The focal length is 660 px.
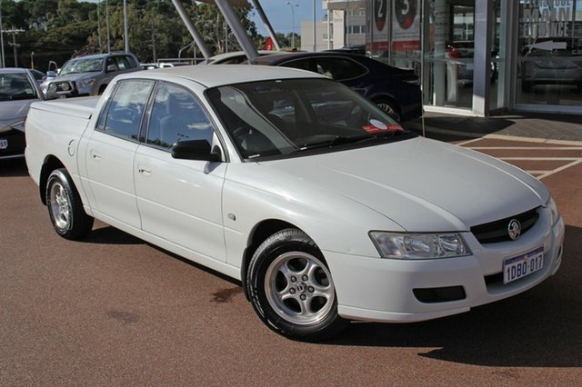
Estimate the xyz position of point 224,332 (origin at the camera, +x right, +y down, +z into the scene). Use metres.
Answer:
(-0.42, 0.87, 4.13)

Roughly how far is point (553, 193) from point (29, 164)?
5.71 meters

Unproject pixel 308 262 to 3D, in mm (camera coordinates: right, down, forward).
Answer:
(104, 401, 3848)

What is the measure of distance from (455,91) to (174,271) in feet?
36.4

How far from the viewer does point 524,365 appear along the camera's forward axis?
11.7ft

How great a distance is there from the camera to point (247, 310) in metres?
4.47

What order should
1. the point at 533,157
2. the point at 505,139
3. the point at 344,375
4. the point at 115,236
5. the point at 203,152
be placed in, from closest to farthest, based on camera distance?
the point at 344,375 < the point at 203,152 < the point at 115,236 < the point at 533,157 < the point at 505,139

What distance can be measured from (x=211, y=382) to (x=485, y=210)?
1.78 meters

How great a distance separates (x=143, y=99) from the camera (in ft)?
17.5

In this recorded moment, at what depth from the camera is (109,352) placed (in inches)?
153

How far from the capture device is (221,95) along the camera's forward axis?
15.6 ft

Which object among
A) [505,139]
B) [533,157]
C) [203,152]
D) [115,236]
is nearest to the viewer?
[203,152]

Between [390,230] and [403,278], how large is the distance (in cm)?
26

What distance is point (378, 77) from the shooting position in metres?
11.7

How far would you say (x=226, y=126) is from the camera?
4.49 m

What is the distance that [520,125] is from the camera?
40.4ft

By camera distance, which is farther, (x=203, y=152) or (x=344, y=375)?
(x=203, y=152)

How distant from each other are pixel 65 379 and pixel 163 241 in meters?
1.53

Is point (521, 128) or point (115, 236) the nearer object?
point (115, 236)

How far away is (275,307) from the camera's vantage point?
4.01 meters

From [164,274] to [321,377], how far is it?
6.88 feet

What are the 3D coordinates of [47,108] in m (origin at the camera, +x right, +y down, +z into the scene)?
(-2.47, -0.86, 6.69)

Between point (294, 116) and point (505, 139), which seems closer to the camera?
point (294, 116)
